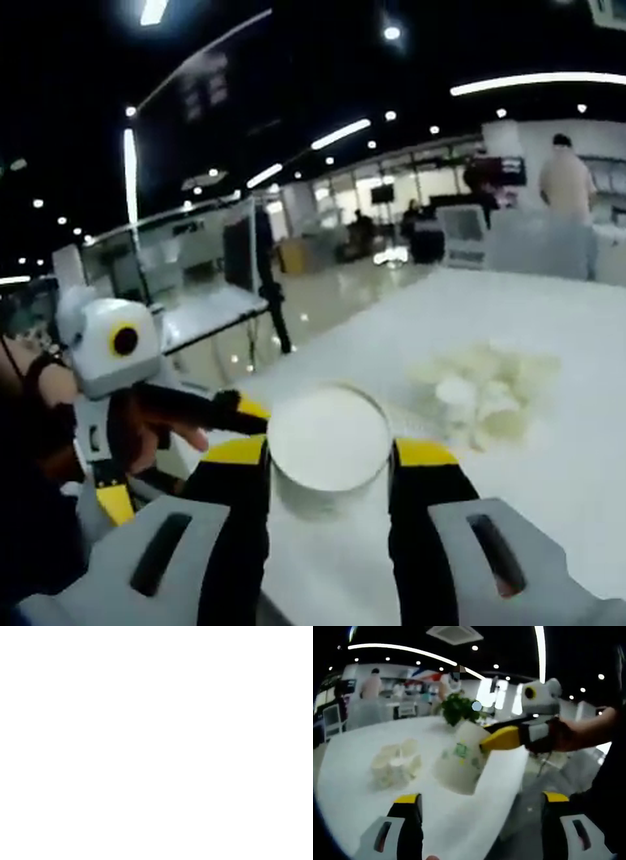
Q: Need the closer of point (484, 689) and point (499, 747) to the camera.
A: point (499, 747)
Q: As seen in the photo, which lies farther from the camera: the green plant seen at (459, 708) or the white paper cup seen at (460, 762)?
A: the green plant
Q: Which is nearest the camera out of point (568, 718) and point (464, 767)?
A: point (464, 767)
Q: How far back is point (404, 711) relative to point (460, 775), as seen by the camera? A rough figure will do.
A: around 234 cm
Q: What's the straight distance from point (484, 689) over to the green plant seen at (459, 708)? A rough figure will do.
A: around 519 cm
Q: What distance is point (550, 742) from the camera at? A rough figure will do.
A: around 18 cm
